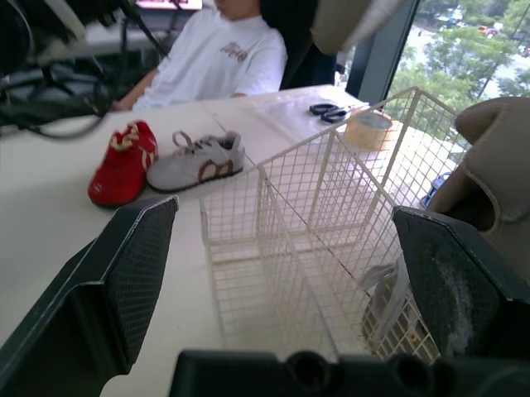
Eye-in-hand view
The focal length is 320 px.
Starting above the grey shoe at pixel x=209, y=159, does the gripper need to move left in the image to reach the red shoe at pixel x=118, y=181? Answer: yes
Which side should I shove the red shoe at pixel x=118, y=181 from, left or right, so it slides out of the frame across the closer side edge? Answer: right
